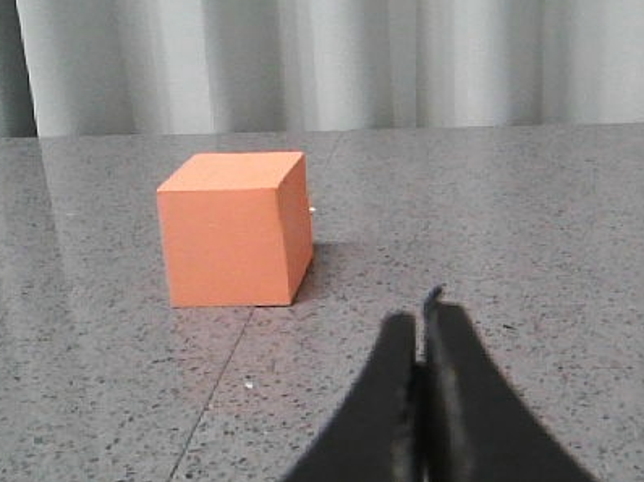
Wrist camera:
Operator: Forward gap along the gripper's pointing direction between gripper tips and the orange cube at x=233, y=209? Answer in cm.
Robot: 24.9 centimeters
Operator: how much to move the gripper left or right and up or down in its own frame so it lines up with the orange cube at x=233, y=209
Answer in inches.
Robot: left: 3.5 inches / down: 3.5 inches
